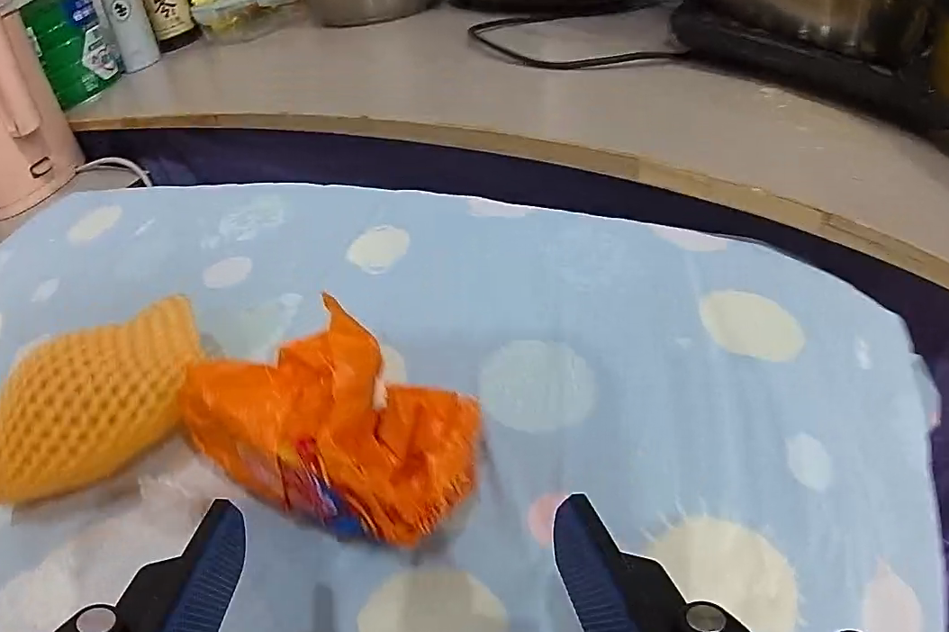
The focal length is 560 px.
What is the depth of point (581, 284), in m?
0.25
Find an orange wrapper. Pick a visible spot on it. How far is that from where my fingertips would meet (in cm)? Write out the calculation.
Where the fingertips would meet: pixel (403, 523), depth ≈ 12.9 cm
Orange wrapper: pixel (297, 432), depth ≈ 16.5 cm
Forward = object depth − fingertip depth = 16.5 − 12.9 = 3.6 cm
Right of the fingertips ≈ -3.2 cm
Down from the fingertips ≈ -1.8 cm
Distance = √(forward² + right² + down²) = √(3.6² + (-3.2)² + (-1.8)²) = 5.1 cm
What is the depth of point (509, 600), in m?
0.16
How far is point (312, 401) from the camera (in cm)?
16.7
